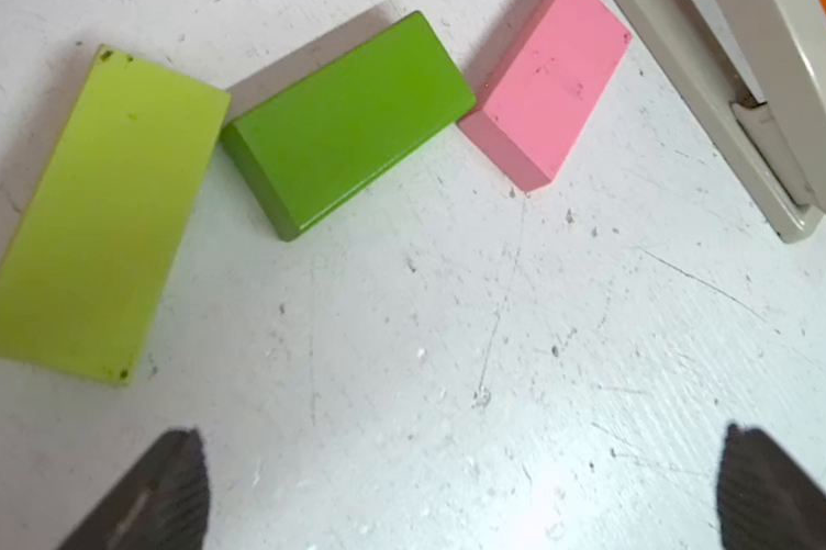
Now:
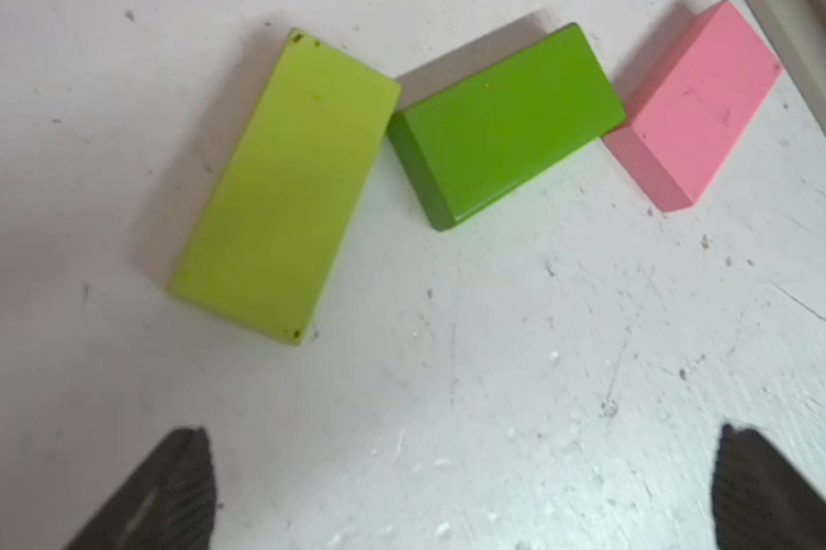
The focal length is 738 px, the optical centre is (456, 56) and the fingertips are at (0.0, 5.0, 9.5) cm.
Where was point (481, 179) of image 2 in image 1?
[327, 182]
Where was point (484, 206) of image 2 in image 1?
[331, 210]
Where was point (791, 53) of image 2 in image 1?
[643, 21]
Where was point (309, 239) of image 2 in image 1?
[133, 271]
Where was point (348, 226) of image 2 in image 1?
[179, 251]
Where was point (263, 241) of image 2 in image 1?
[79, 279]
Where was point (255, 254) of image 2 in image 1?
[70, 294]
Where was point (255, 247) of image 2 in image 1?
[70, 287]
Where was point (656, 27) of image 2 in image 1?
[507, 8]
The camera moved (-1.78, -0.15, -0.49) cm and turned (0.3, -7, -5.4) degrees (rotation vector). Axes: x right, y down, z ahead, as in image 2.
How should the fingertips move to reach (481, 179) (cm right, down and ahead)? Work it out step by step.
In image 1: (327, 182)
Lens distortion: small
Corrected for the turn = (327, 182) rotated by (-0.3, 7, 5.4) degrees = (407, 176)
Parallax in x = 407 - 481 = -74 px
Pixels from centre = 407 - 456 = -49 px
Depth = (focal length × move right - pixels from centre × move ahead) / parallax = (738 × (-1.78) - (-49) × (-0.49)) / (-74) = (-1313.64 - 24.01) / (-74) = -1337.65 / (-74) = 18.1 cm
Right of the camera ≈ 0.6 cm
Down from the camera ≈ 2.8 cm
From the fingertips = (right, down, depth) - fingertips = (0.6, 2.8, 18.1) - (0.0, 5.0, 9.5) = (0.6, -2.2, 8.6) cm
Would the fingertips close on that exact spot? no
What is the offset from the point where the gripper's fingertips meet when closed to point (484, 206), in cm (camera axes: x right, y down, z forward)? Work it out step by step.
In image 1: (331, 210)
Lens distortion: small
Corrected for the turn = (331, 210) rotated by (-0.3, 7, 5.4) degrees = (408, 204)
Parallax in x = 408 - 484 = -76 px
Pixels from centre = 408 - 456 = -48 px
Depth = (focal length × move right - pixels from centre × move ahead) / parallax = (738 × (-1.78) - (-48) × (-0.49)) / (-76) = (-1313.64 - 23.52) / (-76) = -1337.16 / (-76) = 17.6 cm
Right of the camera ≈ 0.7 cm
Down from the camera ≈ 3.3 cm
From the fingertips = (right, down, depth) - fingertips = (0.7, 3.3, 17.6) - (0.0, 5.0, 9.5) = (0.7, -1.7, 8.1) cm
Would the fingertips close on that exact spot? no
